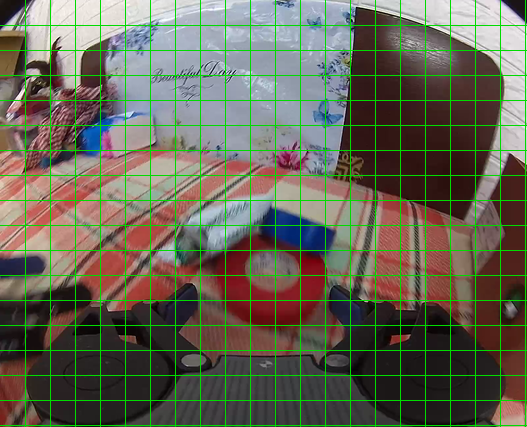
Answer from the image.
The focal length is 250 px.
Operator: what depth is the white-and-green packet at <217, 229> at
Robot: 13.7 centimeters
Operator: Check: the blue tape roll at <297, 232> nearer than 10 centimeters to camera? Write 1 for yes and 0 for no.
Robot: 0
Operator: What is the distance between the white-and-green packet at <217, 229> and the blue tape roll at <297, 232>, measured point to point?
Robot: 5.4 centimeters
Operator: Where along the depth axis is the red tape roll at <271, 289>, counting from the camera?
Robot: 14.4 centimeters
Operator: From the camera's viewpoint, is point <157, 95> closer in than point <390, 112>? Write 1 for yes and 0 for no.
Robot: 0
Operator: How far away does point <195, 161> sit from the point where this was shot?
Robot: 31.9 centimeters
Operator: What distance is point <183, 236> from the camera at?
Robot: 14.7 centimeters
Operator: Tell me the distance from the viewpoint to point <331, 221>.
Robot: 22.5 centimeters
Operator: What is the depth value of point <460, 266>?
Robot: 17.4 centimeters
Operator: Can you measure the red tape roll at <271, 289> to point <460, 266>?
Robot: 18.1 centimeters
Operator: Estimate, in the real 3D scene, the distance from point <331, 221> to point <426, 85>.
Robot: 21.1 centimeters
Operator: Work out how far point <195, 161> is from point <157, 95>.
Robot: 16.6 centimeters
